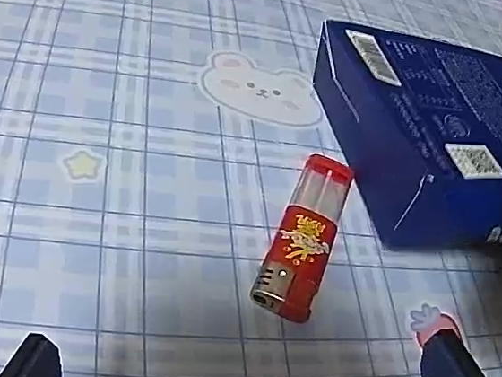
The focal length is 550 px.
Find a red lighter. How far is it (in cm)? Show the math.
Pixel: (293, 270)
Opposite edges: (278, 229), (332, 246)
Apparent span = √((332 − 278)² + (246 − 229)²) = 57 px
True span ≈ 2.3 cm
Distance from the camera = focal length × true span / apparent span = 550 × 2.3 / 57 = 22.2 cm
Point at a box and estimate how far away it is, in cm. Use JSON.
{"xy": [428, 120], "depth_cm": 24.3}
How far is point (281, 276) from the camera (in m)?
0.203
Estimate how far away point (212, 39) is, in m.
0.305
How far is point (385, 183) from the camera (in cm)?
23.7
